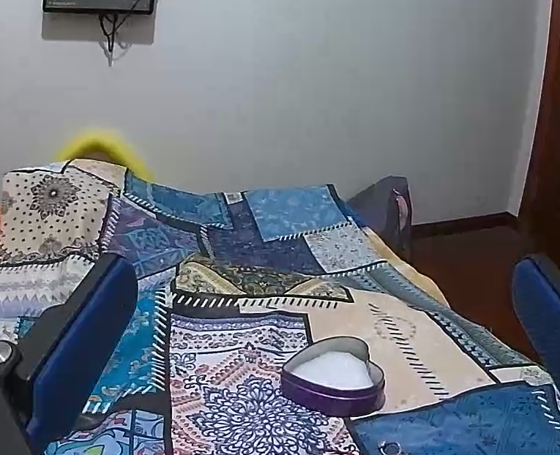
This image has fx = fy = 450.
### Which of the open purple heart-shaped box at (335, 376) and point (315, 92) is the camera farther from?
Point (315, 92).

### What's the z-distance of point (71, 250) from the camera?
About 0.69 metres.

### When you look at this picture and think about how far things are from the camera, which would you say is nearer, point (406, 382) or point (219, 10)?
Point (406, 382).

